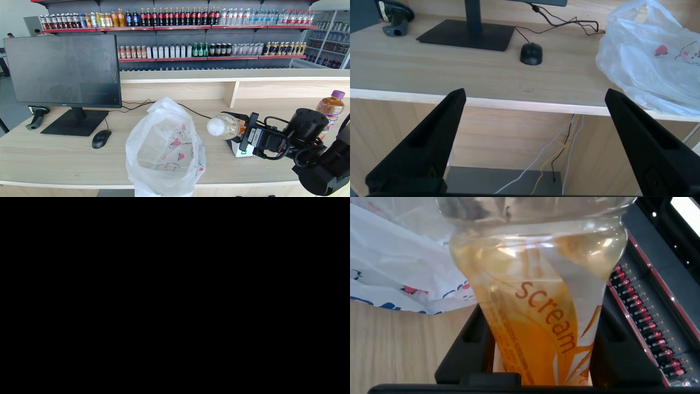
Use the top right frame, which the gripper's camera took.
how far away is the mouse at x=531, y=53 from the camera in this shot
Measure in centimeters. 42.6 centimeters
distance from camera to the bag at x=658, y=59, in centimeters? 29.9 centimeters
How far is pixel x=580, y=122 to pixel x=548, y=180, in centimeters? 48.6 centimeters
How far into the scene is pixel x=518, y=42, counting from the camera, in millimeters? 531 millimeters
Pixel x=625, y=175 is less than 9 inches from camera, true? no
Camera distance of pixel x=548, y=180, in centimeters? 116.2 centimeters
